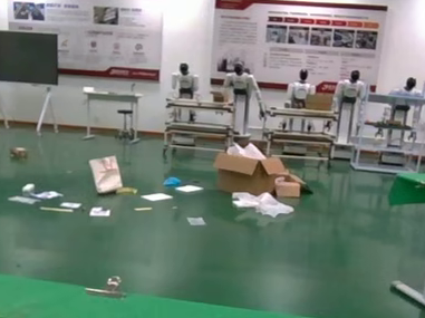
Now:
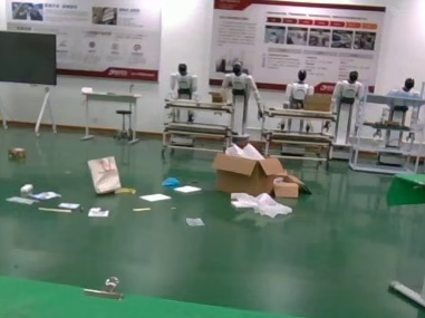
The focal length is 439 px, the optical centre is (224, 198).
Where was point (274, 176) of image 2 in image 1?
[276, 176]
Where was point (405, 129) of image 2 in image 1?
[407, 129]
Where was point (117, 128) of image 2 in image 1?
[119, 128]
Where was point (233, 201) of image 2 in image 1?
[235, 200]
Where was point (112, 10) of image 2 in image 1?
[113, 10]
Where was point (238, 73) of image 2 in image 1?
[239, 72]
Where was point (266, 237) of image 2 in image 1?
[267, 236]
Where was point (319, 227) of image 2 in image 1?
[321, 226]
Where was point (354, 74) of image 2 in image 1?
[355, 73]
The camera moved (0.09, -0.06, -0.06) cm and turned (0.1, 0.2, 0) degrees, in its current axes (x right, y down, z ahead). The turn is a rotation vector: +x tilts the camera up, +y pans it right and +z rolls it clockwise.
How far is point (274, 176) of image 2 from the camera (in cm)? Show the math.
Match in image 1: (276, 176)
Lens distortion: small
Corrected for the turn = (276, 176) rotated by (-0.1, -0.2, 0) degrees = (274, 177)
Disparity in y = 177 − 176 = 1 px, too small to triangulate
Depth ≈ 467.2 cm
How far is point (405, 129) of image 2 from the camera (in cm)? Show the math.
Match in image 1: (407, 129)
Lens distortion: small
Corrected for the turn = (407, 129) rotated by (-0.1, -0.2, 0) degrees = (405, 130)
Disparity in y = 130 − 129 = 1 px, too small to triangulate
Depth ≈ 616.5 cm
